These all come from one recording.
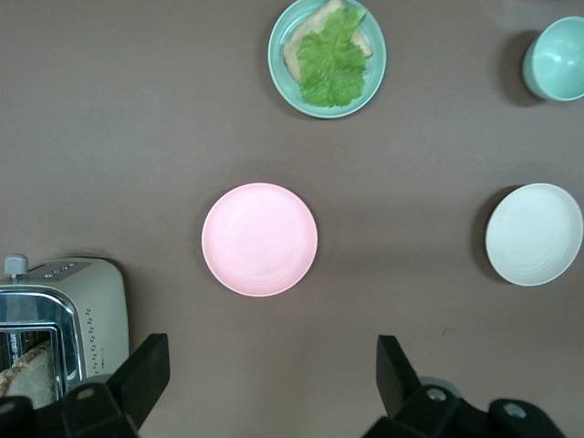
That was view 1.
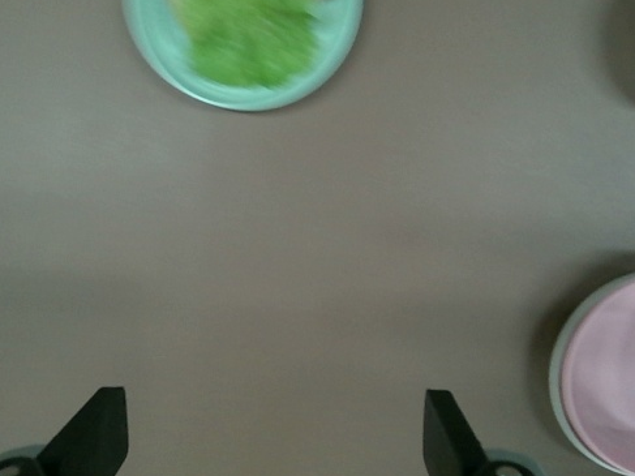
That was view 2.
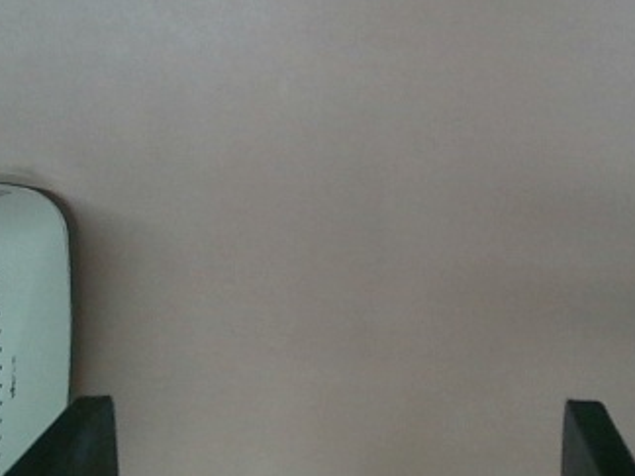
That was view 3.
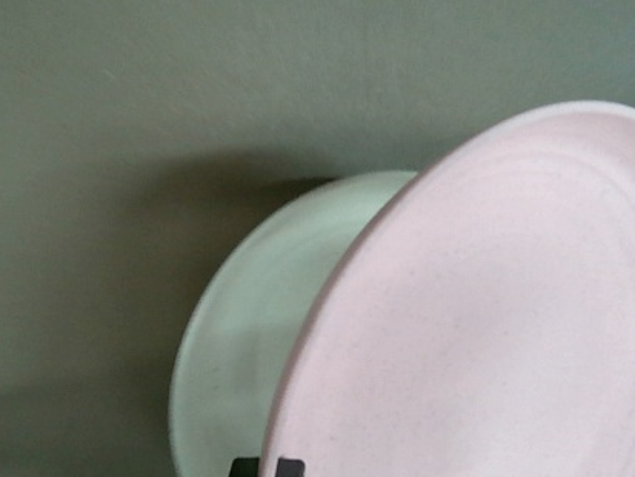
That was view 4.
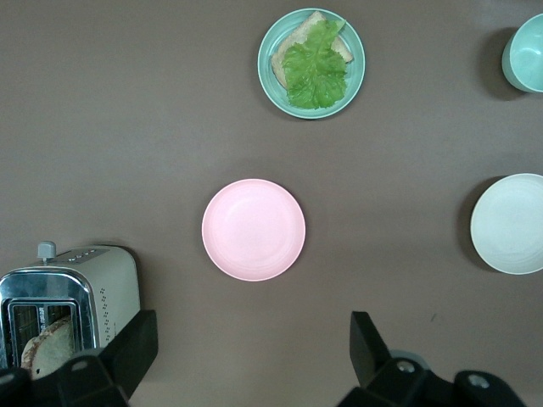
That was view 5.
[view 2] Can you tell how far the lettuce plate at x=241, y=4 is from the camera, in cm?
42.1 centimetres

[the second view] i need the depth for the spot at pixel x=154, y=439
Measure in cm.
50.0 centimetres

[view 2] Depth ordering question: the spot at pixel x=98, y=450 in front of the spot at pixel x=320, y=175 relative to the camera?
yes

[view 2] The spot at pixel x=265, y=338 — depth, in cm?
48.8 centimetres

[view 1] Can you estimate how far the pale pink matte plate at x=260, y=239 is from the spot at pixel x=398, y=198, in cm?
26.5 centimetres

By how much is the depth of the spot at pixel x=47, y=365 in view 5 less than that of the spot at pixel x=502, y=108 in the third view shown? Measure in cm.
16.2 centimetres

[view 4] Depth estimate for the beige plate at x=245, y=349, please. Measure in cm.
24.9 centimetres

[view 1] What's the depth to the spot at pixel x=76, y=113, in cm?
57.8 centimetres

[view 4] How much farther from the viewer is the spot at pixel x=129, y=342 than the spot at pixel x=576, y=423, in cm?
4.4 centimetres

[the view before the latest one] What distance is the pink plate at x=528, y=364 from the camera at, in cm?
18.9 centimetres

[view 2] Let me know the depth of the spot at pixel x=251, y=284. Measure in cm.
48.2 centimetres

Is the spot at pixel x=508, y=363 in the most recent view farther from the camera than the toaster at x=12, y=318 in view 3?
yes

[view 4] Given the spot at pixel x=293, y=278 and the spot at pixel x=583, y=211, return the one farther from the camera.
the spot at pixel x=293, y=278

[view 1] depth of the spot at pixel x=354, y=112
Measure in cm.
62.6 centimetres

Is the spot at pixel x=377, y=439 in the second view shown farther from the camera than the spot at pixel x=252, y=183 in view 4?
yes

